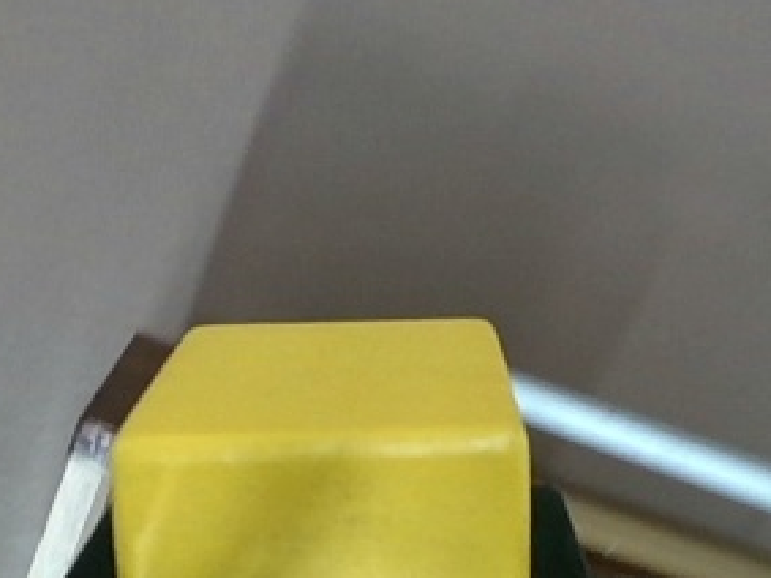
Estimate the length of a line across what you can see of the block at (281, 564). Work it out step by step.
Physical span ≈ 4.9 cm
Edge pixels: (117, 567), (526, 560)
Span in the image = √((526 − 117)² + (567 − 560)²) = 409 px
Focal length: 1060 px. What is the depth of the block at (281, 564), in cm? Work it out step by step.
Depth = focal length × physical span / span in the image = 1060 × 4.9 / 409 = 12.7 cm
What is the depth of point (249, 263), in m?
0.433
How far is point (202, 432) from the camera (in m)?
0.127
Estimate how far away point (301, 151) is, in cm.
42.5
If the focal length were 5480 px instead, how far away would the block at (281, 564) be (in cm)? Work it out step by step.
Depth = focal length × physical span / span in the image = 5480 × 4.9 / 409 = 65.7 cm
